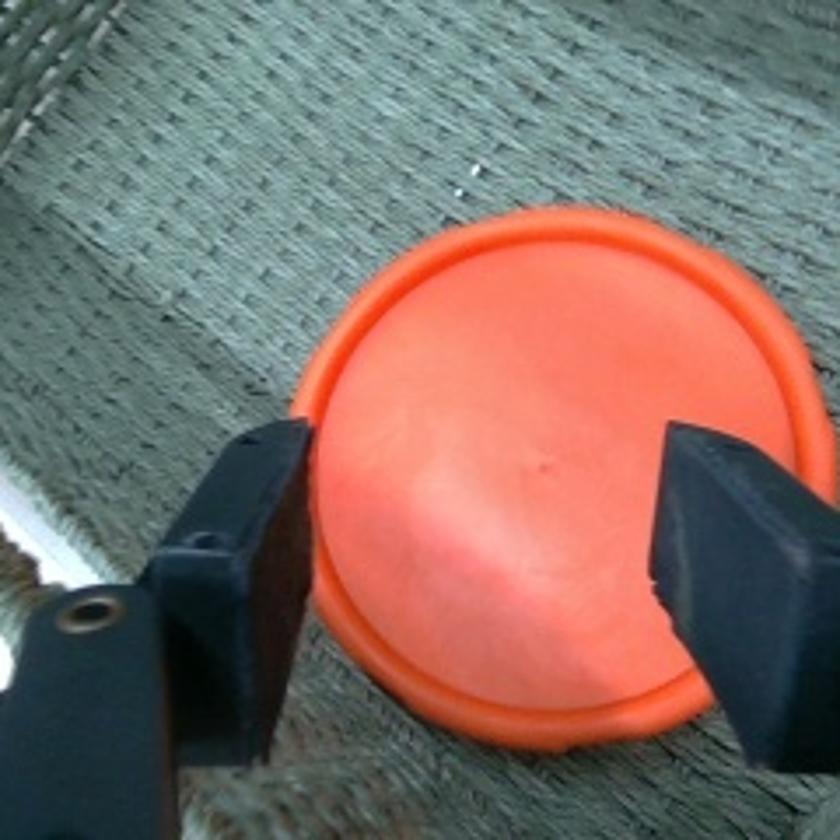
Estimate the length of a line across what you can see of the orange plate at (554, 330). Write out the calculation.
Physical size ~ 14.6 cm
Edges: (407, 701), (688, 241)
Size in pixels = sqrt((688 - 407)**2 + (701 - 241)**2) = 539 px
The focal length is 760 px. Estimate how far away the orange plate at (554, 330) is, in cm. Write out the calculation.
Depth = focal length * physical size / size in pixels = 760 * 14.6 / 539 = 20.6 cm
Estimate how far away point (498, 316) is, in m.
0.224
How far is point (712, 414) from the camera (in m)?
0.202
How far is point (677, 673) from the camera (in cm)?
19.1
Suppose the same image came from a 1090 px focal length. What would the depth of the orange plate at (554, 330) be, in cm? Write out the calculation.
Depth = focal length * physical size / size in pixels = 1090 * 14.6 / 539 = 29.5 cm
